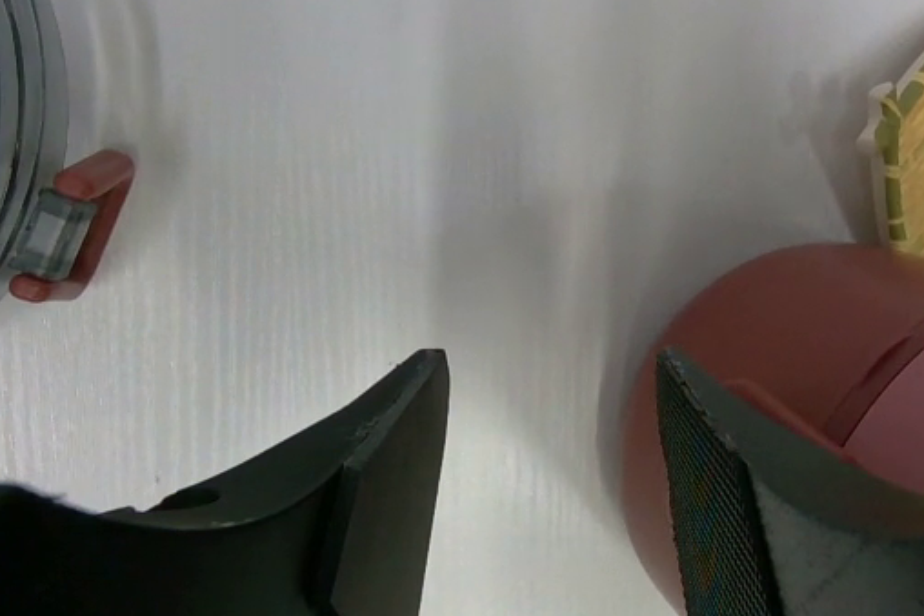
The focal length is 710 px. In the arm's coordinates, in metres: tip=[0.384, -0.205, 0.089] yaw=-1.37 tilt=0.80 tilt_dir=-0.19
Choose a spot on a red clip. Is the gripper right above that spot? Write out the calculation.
Red clip: at (99, 178)
Going straight down, the gripper lands at: (461, 306)
Gap right in the picture ≈ -0.088 m
Gap up in the picture ≈ 0.040 m
Picture right, in the arm's axes = (cos(yaw), sin(yaw)) = (cos(-1.37), sin(-1.37)) = (0.199, -0.980)
Picture up, in the arm's axes = (-sin(yaw), cos(yaw)) = (0.980, 0.199)
Move = gap right × picture right + gap up × picture up = -0.088 × (0.199, -0.980) + 0.040 × (0.980, 0.199) = (0.022, 0.094) m
Goal = tip + move = (0.384, -0.205) + (0.022, 0.094) = (0.406, -0.111) m
Length of the move = √(0.022² + 0.094²) = 0.097 m
Lined up (within 0.02 m)? 0.097 ≥ 0.02, so no
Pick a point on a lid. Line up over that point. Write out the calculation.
Lid: at (10, 91)
Going straight down, the gripper lands at: (461, 306)
Gap right in the picture ≈ -0.101 m
Gap up in the picture ≈ 0.057 m
Picture right, in the arm's axes = (cos(yaw), sin(yaw)) = (cos(-1.37), sin(-1.37)) = (0.199, -0.980)
Picture up, in the arm's axes = (-sin(yaw), cos(yaw)) = (0.980, 0.199)
Move = gap right × picture right + gap up × picture up = -0.101 × (0.199, -0.980) + 0.057 × (0.980, 0.199) = (0.036, 0.110) m
Goal = tip + move = (0.384, -0.205) + (0.036, 0.110) = (0.420, -0.095) m
Length of the move = √(0.036² + 0.110²) = 0.116 m
Lined up already (within 0.02 m)? 0.116 ≥ 0.02, so no
